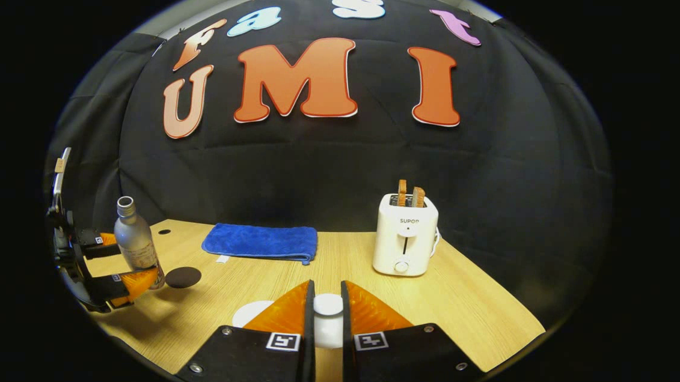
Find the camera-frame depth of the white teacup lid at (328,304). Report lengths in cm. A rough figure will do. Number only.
11

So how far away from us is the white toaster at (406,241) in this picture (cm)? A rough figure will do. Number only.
33

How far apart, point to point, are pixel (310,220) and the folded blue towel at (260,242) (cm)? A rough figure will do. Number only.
18

